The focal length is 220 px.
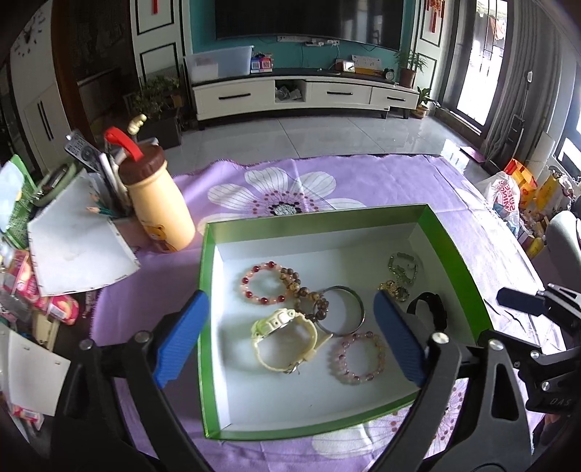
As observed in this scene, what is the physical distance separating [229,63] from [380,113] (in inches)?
55.25

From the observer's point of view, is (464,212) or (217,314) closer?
(217,314)

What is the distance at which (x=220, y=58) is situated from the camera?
1.139 m

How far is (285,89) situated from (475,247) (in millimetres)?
1690

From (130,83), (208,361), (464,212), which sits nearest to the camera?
(208,361)

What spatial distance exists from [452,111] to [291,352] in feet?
10.541

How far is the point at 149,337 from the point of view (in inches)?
2.56

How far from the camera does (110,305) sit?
0.215 metres

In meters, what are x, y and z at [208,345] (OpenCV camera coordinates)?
(-0.069, 0.097, 0.161)

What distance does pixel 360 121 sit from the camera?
5.591 feet

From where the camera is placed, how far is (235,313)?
23.0 cm

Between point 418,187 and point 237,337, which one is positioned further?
point 418,187

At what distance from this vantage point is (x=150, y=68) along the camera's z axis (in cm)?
117.0

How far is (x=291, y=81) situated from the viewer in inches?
58.27

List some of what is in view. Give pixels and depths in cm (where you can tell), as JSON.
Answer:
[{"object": "brown cap", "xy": [144, 166], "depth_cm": 19.2}, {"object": "red bead bracelet", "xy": [261, 283]}, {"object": "green chain", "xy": [401, 265]}, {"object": "pink bead bracelet", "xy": [357, 357]}, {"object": "brown bead bracelet", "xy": [305, 294]}, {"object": "metal bangle", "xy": [343, 310]}]

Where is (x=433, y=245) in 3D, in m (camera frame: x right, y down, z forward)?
(0.184, 0.021, 0.247)

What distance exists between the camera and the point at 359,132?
155.8 centimetres

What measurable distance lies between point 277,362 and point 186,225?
0.207m
